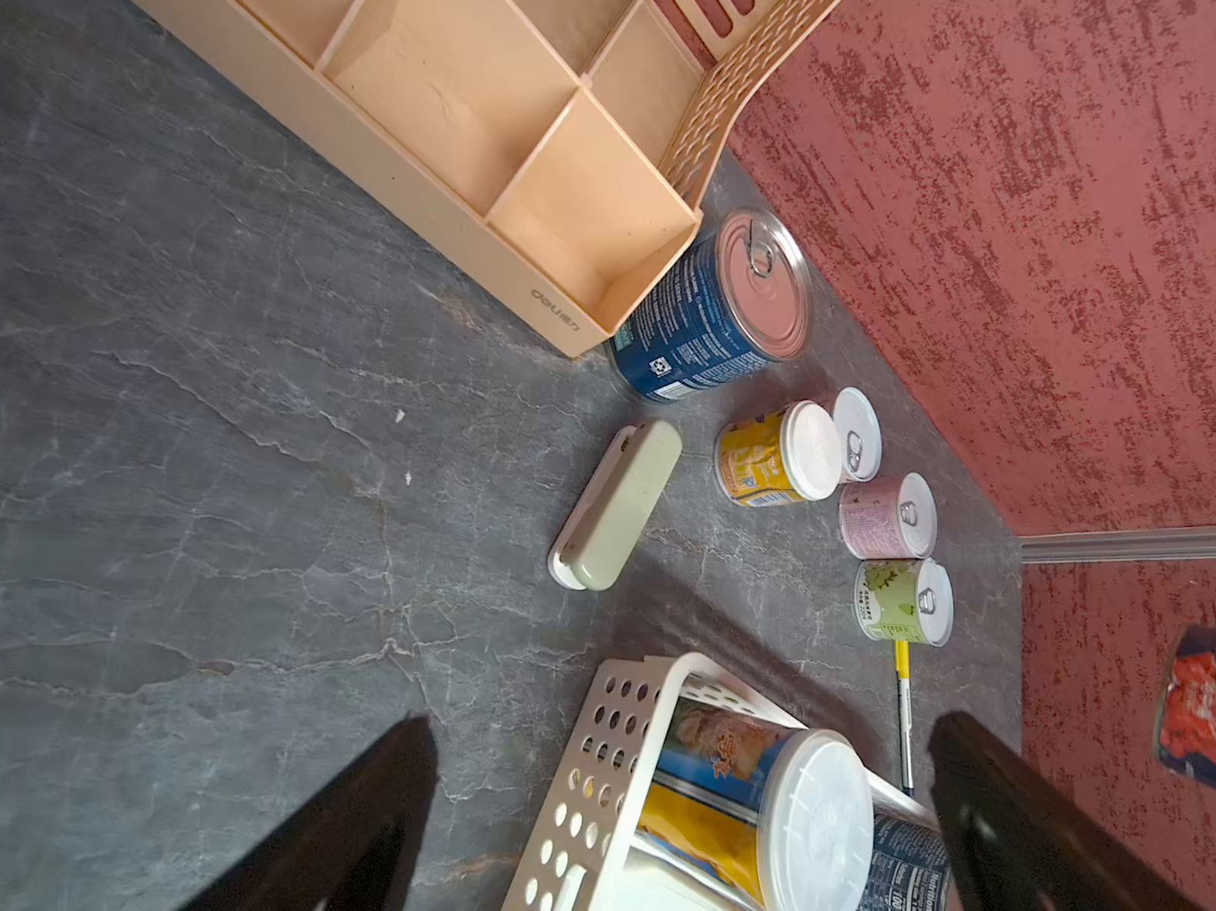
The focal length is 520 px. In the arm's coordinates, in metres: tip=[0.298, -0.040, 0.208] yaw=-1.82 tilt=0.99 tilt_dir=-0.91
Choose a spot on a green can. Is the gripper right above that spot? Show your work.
Green can: pixel (900, 600)
Spot straight below the gripper: (389, 651)
Error right in the picture ≈ 0.405 m
Error up in the picture ≈ 0.014 m
Picture right, in the arm's axes = (cos(yaw), sin(yaw)) = (cos(-1.82), sin(-1.82)) = (-0.247, -0.969)
Picture up, in the arm's axes = (-sin(yaw), cos(yaw)) = (0.969, -0.247)
Move = error right × picture right + error up × picture up = 0.405 × (-0.247, -0.969) + 0.014 × (0.969, -0.247) = (-0.086, -0.396) m
Target = tip + move = (0.298, -0.040) + (-0.086, -0.396) = (0.212, -0.436) m
Distance to move = √((-0.086)² + (-0.396)²) = 0.405 m
Lined up (within 0.02 m)? 0.405 ≥ 0.02, so no
